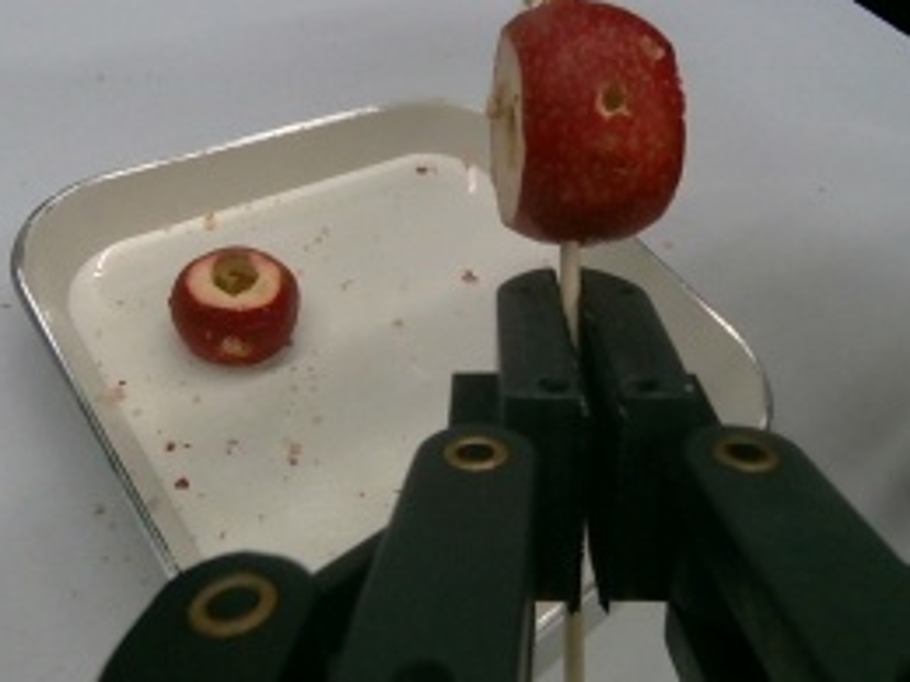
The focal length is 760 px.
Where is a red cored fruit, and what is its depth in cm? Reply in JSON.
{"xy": [236, 292], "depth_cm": 17.7}
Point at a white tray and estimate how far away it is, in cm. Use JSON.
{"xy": [260, 452], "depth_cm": 16.9}
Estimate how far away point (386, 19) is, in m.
0.317
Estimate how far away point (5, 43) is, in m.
0.247
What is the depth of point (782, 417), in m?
0.219
